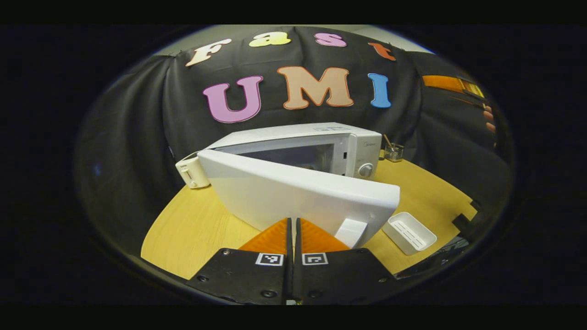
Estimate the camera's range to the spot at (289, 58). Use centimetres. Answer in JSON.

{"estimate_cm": 47.9}

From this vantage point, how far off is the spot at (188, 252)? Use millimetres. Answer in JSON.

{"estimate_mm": 229}

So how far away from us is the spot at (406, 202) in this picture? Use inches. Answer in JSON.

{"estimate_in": 13.5}

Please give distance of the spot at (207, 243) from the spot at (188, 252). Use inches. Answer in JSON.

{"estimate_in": 2.7}

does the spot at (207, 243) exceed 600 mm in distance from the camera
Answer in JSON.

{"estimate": false}

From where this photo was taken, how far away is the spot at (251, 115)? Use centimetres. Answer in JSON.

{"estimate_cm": 60.5}

